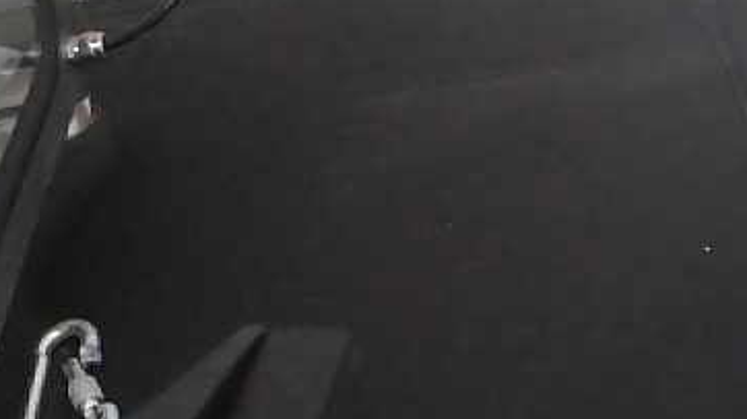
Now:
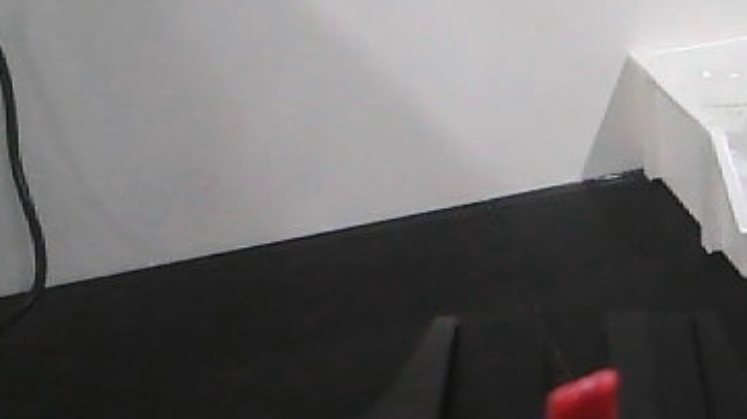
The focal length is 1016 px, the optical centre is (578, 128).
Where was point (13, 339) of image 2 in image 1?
[159, 36]
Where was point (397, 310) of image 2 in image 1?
[566, 45]
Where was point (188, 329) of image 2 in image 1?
[340, 43]
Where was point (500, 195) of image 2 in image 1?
out of view
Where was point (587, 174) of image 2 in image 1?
out of view
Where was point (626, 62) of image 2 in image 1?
out of view
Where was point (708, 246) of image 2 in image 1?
out of view
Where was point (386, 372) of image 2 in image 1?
[555, 117]
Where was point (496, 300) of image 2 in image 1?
[680, 44]
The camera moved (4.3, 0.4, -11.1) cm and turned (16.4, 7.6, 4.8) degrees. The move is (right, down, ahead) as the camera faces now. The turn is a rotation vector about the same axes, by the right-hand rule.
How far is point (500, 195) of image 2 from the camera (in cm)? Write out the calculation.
Same point in image 1: out of view, so can't triangulate
Depth by eye ≈ 90.3 cm
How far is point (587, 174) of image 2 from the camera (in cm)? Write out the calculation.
Same point in image 1: out of view, so can't triangulate
Depth by eye ≈ 92.1 cm
